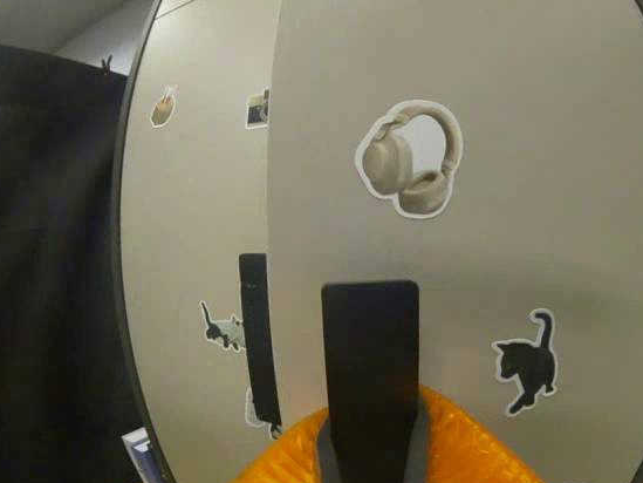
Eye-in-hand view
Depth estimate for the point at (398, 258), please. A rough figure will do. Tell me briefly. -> Around 7 in.
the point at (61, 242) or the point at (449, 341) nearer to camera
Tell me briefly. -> Looks like the point at (449, 341).
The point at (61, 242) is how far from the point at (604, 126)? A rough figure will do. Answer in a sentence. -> I get 40 in.
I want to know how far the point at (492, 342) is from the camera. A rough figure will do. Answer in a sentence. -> It's 6 in away.
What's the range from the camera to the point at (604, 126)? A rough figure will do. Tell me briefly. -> Somewhere near 5 in.
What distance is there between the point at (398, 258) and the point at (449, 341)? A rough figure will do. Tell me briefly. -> Somewhere around 2 in.
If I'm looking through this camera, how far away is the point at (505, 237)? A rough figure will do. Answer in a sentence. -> The camera is 6 in from the point at (505, 237).
